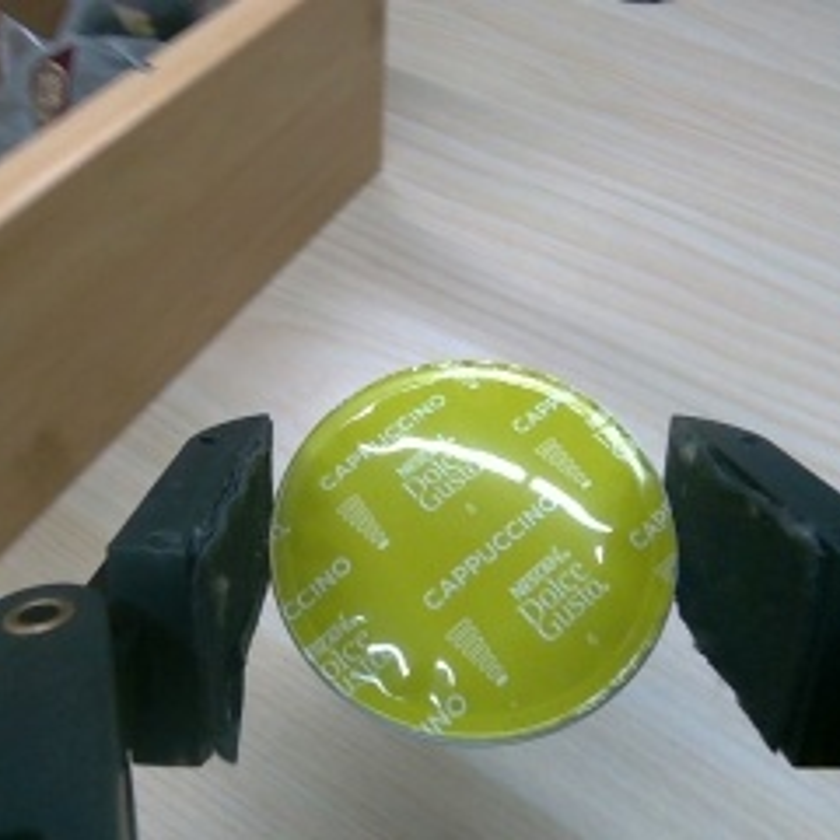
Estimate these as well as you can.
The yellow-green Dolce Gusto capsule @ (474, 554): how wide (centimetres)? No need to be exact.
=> 5 cm
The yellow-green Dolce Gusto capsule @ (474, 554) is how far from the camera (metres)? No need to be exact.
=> 0.09 m
